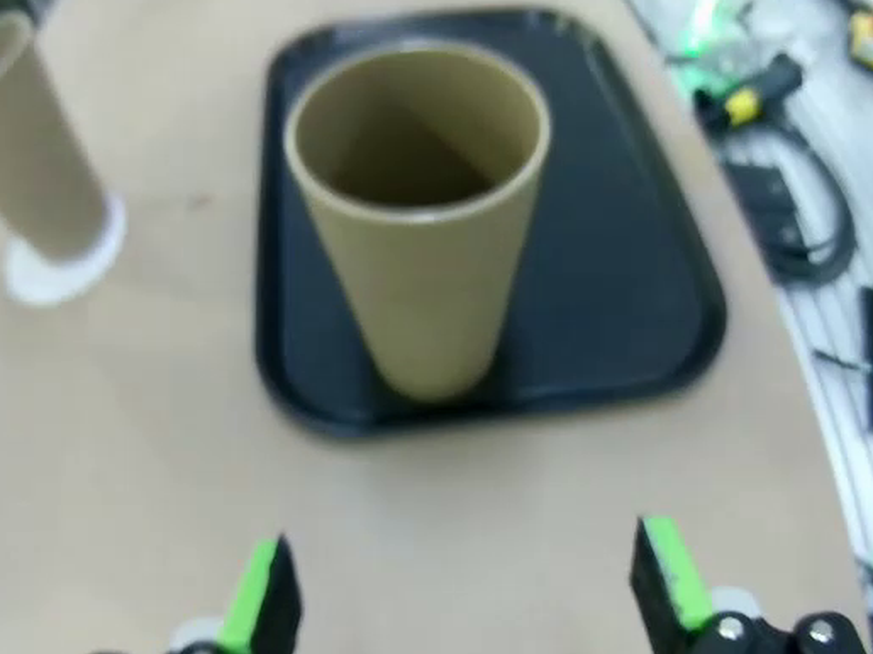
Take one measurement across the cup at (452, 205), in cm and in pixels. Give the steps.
Real size: about 7.7 cm
Edges: (330, 259), (542, 167)
Size in the image = sqrt((542 - 330)^2 + (259 - 167)^2) = 231 px
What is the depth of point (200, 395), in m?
0.323
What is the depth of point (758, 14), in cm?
64.8
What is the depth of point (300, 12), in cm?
48.4
